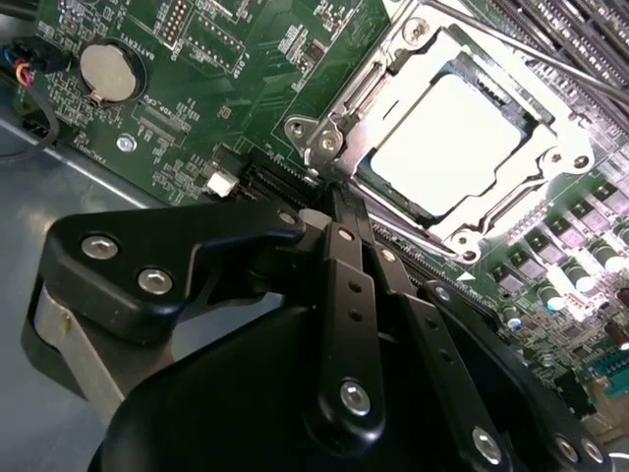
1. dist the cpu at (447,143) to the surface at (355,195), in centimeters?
3.9 cm
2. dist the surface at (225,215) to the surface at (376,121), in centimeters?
6.9 cm
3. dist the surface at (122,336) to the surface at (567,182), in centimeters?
16.5 cm
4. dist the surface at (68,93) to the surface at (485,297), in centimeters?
20.2 cm
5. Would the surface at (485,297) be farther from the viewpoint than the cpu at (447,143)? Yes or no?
Yes
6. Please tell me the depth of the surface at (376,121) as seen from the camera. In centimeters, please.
14.0 cm
